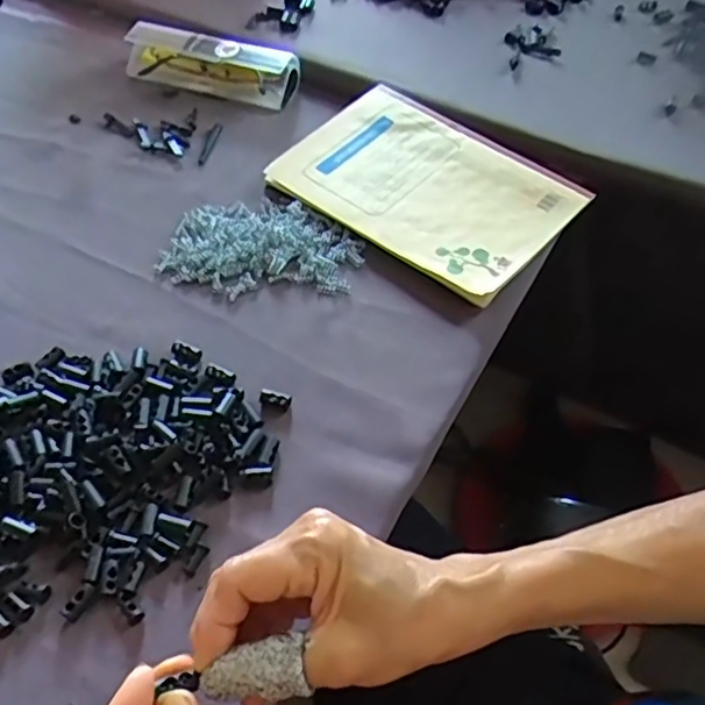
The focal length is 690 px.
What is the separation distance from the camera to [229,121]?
60.7cm

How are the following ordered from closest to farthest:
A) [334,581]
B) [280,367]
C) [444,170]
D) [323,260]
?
[334,581], [280,367], [323,260], [444,170]

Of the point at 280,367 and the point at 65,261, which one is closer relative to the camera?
the point at 280,367

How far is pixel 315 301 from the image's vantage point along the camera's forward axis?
47.6 cm

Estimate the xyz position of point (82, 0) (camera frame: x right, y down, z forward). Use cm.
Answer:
(-28.4, -36.9, 74.8)

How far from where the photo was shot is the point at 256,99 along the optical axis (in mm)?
623

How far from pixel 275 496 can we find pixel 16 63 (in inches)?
20.78

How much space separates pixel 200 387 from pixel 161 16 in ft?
1.544

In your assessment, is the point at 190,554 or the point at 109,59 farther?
the point at 109,59

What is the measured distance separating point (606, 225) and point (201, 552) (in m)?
0.415

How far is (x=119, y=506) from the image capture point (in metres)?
0.374

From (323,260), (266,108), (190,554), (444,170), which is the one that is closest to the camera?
(190,554)

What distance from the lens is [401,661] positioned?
27.6cm

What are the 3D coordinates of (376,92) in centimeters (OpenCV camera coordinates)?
(2.1, -22.2, 60.2)

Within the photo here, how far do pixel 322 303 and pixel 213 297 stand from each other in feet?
0.246

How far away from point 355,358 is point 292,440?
0.236ft

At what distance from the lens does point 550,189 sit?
522 millimetres

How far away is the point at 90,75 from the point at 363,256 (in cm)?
34.6

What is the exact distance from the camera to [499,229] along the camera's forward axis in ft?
1.636

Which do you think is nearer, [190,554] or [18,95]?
[190,554]

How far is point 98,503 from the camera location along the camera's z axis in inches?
14.57

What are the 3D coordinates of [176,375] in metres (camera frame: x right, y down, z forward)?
(-0.108, 0.014, 0.429)

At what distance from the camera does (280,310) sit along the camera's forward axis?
1.548 feet
